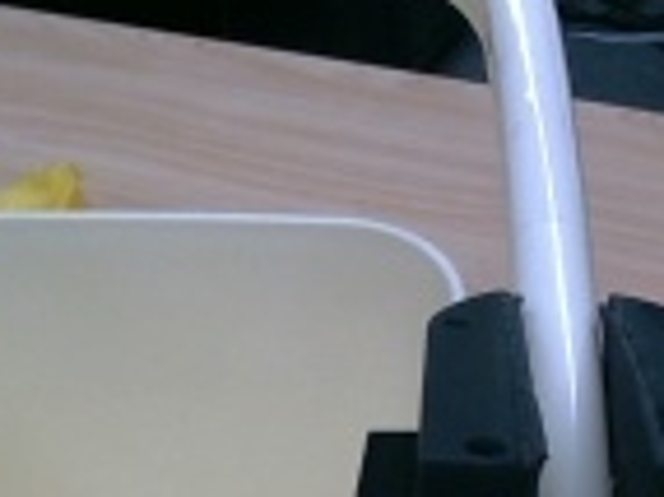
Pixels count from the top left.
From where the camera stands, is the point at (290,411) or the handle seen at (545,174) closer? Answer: handle seen at (545,174)
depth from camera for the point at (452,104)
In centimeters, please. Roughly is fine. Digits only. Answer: 53
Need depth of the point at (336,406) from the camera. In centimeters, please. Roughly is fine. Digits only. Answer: 23
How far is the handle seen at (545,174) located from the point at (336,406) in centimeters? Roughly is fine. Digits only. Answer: 13
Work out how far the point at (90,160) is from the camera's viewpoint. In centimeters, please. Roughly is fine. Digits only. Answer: 51
